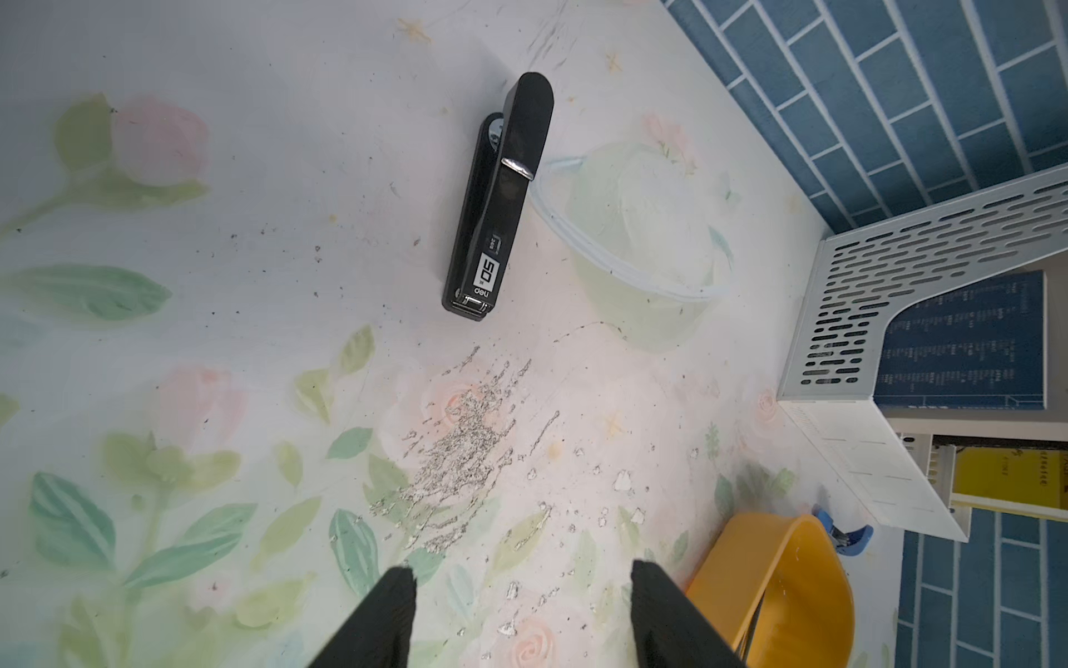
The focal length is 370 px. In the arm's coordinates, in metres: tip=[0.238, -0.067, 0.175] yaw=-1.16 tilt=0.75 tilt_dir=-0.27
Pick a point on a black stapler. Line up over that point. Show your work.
Black stapler: at (498, 196)
Where the gripper would land: (392, 458)
Gap right in the image ~ 0.052 m
Gap up in the image ~ 0.154 m
Image right, in the arm's axes = (cos(yaw), sin(yaw)) = (cos(-1.16), sin(-1.16)) = (0.399, -0.917)
Image up, in the arm's axes = (-sin(yaw), cos(yaw)) = (0.917, 0.399)
Move = gap right * image right + gap up * image up = 0.052 * (0.399, -0.917) + 0.154 * (0.917, 0.399) = (0.162, 0.014) m
Goal = tip + move = (0.238, -0.067) + (0.162, 0.014) = (0.400, -0.053) m
Length of the move = sqrt(0.162**2 + 0.014**2) = 0.163 m
Lined up before the move (within 0.02 m)? 0.163 >= 0.02, so no
